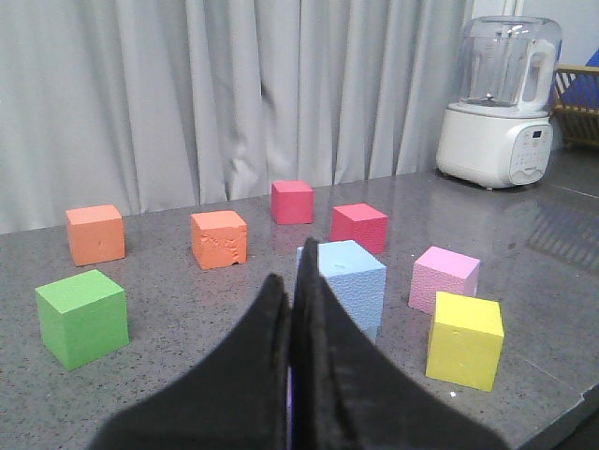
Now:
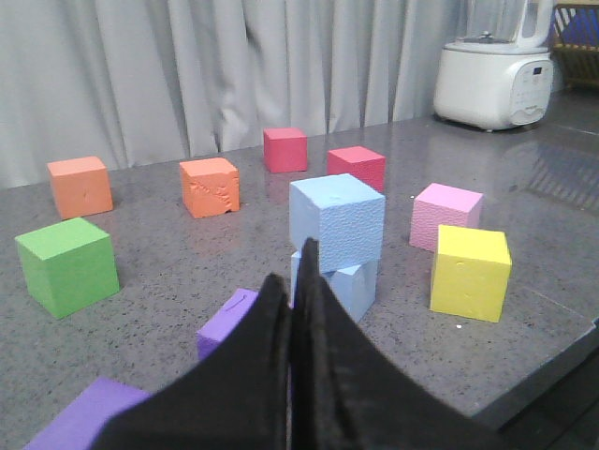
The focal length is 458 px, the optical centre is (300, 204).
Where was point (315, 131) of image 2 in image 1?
[322, 182]
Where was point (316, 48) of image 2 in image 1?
[325, 105]
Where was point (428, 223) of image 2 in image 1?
[426, 287]
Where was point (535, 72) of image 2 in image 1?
[535, 135]
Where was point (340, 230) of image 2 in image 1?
[342, 298]
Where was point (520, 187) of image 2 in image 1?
[519, 247]
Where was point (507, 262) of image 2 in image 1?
[500, 334]
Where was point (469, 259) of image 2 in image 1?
[464, 329]
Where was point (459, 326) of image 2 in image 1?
[453, 394]
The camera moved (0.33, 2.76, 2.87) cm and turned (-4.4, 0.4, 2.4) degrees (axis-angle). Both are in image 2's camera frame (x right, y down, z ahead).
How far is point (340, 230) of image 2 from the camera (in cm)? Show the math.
In image 1: (342, 298)
Lens distortion: small
Corrected for the turn = (342, 298) rotated by (4.4, -0.4, -2.4) degrees = (341, 260)
Disparity in y = 260 - 230 = 30 px
Pixels from centre = 260 - 204 = 56 px
Depth = (focal length * move down - pixels from centre * move ahead) / disparity = (458 * 2.76 - 56 * 2.87) / 30 = (1264.08 - 160.72) / 30 = 1103.36 / 30 = 36.8 cm
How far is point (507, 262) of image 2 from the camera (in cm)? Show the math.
In image 1: (500, 334)
Lens distortion: small
Corrected for the turn = (500, 334) rotated by (4.4, -0.4, -2.4) degrees = (497, 288)
Disparity in y = 288 - 262 = 26 px
Pixels from centre = 288 - 204 = 84 px
Depth = (focal length * move down - pixels from centre * move ahead) / disparity = (458 * 2.76 - 84 * 2.87) / 26 = (1264.08 - 241.08) / 26 = 1023 / 26 = 39.3 cm
